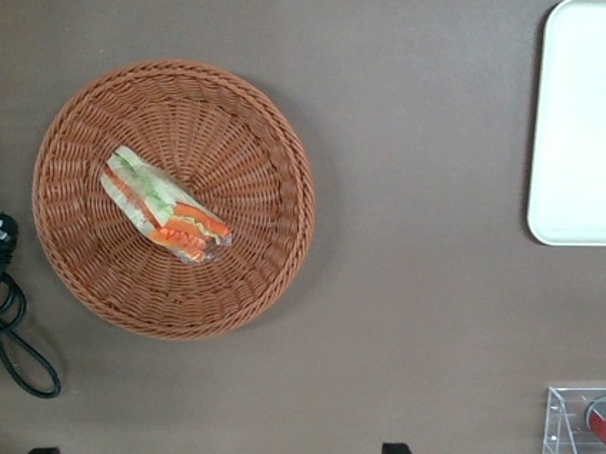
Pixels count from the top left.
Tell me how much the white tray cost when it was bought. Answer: Can't tell from the photo.
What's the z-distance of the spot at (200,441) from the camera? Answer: 68.1cm
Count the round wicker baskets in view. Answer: There is one round wicker basket.
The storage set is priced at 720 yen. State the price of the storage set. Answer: The storage set is priced at 720 yen.
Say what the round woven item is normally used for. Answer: It is normally used for holding or carrying things such as food.
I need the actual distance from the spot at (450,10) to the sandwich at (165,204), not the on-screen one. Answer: 36.1cm
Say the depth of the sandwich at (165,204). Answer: 50.4cm
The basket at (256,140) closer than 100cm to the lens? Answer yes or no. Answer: Yes
